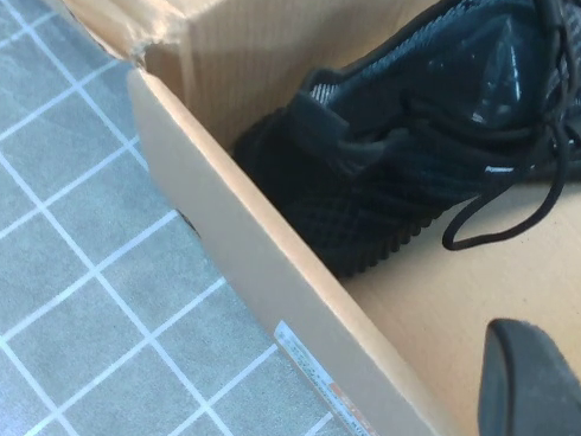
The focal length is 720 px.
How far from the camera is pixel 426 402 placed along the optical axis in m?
0.205

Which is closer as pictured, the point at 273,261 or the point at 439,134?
the point at 273,261

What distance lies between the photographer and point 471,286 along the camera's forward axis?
344 mm

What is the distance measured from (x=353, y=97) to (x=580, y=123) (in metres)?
0.093

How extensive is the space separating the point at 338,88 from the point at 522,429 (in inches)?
8.43

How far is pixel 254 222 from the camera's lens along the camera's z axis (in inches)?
8.61

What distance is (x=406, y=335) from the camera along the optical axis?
0.334 meters

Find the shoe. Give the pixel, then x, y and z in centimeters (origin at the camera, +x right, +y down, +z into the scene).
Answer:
(464, 81), at (7.0, -5.5, 29.0)

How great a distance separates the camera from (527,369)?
89 millimetres

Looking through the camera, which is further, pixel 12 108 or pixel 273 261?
pixel 12 108

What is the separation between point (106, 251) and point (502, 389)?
26.7 cm

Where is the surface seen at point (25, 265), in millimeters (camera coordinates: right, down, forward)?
(-118, 22, 329)

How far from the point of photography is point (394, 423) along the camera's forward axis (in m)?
0.228

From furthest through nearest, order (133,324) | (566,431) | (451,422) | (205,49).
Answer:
1. (133,324)
2. (205,49)
3. (451,422)
4. (566,431)

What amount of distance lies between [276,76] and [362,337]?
14.2 cm

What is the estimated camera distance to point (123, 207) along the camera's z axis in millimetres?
341

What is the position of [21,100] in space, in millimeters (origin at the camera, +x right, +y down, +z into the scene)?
(-128, -57, 353)

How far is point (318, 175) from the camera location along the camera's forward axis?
0.975 feet
